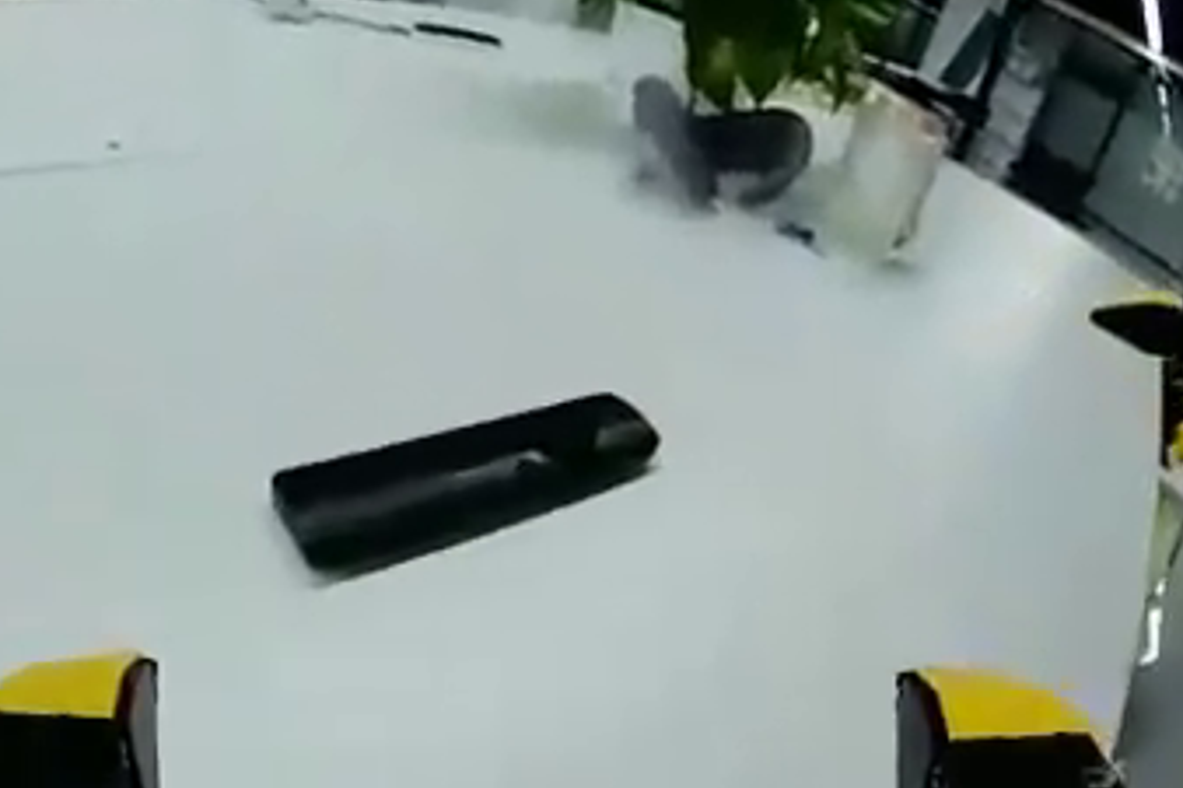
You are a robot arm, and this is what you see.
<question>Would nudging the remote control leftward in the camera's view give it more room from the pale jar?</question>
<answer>yes</answer>
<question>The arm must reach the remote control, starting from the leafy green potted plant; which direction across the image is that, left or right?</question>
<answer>left</answer>
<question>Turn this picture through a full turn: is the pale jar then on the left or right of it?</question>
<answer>right</answer>
